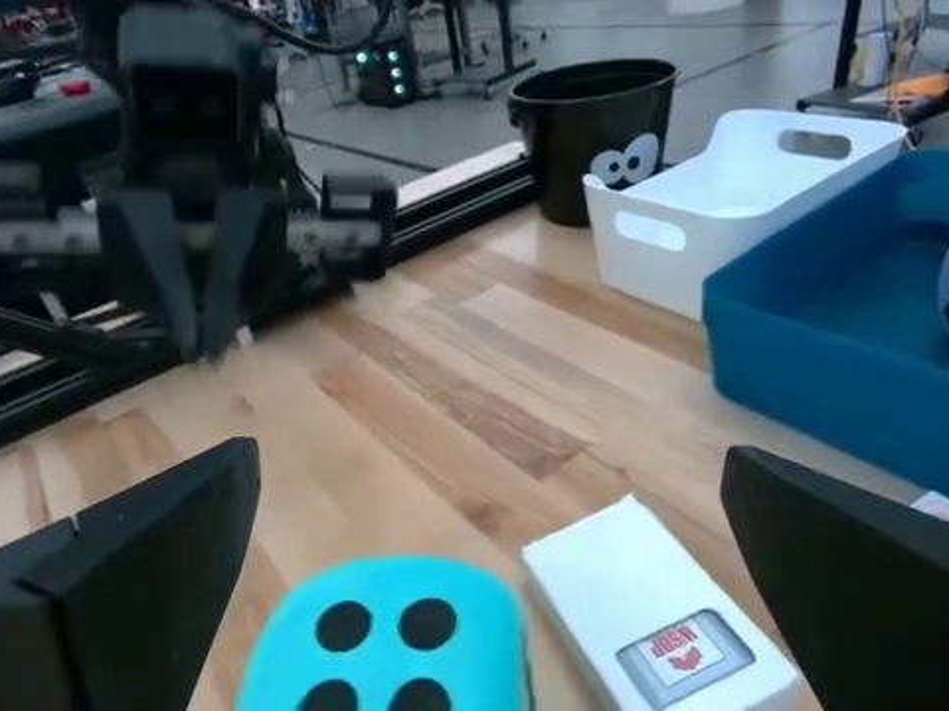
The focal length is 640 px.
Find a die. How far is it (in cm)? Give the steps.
Pixel: (396, 632)
Endpoints: (263, 633), (522, 633)
Size in the image = 522 - 263 = 259 px
Actual size ~ 7.7 cm
Distance from the camera = focal length * actual size / size in the image = 640 * 7.7 / 259 = 19.0 cm
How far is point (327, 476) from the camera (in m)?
0.367
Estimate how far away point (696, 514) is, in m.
0.302
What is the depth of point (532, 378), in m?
0.413
